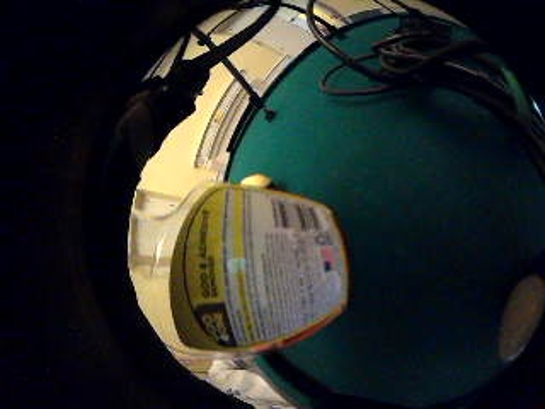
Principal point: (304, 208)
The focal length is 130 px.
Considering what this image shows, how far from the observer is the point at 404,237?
0.212 ft

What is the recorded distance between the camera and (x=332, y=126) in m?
0.131

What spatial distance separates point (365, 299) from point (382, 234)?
48 millimetres

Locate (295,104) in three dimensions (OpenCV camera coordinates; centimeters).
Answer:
(-2.1, -23.1, 23.3)

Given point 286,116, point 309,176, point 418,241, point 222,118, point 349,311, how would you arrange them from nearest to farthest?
point 418,241
point 349,311
point 309,176
point 286,116
point 222,118

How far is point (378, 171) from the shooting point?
0.281 feet

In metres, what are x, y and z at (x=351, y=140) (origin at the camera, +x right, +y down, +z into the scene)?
(0.045, -0.065, 0.109)

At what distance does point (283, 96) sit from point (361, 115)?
384 millimetres

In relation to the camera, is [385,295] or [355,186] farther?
[355,186]

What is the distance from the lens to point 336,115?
13.0 cm

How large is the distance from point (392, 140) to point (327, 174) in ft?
0.222

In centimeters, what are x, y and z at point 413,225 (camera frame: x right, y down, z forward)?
(6.5, 1.0, 6.2)

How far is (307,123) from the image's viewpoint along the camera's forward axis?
176 millimetres

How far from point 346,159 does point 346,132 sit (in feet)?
0.109

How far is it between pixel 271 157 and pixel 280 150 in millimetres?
38

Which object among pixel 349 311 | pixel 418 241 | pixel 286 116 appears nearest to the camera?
pixel 418 241

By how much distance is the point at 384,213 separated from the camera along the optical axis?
7.9 cm

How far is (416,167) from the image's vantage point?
6.4 centimetres

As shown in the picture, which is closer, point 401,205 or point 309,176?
point 401,205

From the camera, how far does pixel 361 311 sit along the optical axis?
7.2cm

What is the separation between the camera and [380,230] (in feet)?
0.256

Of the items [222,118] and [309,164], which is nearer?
[309,164]

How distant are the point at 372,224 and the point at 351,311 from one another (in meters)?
0.069
